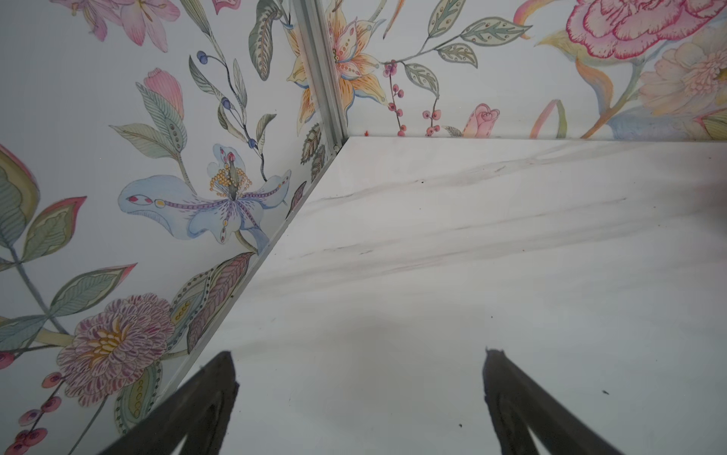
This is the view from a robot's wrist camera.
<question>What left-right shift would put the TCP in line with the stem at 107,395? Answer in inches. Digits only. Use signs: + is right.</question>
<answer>-9.1</answer>
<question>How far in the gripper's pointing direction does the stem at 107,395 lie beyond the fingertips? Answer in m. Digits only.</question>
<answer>0.078</answer>
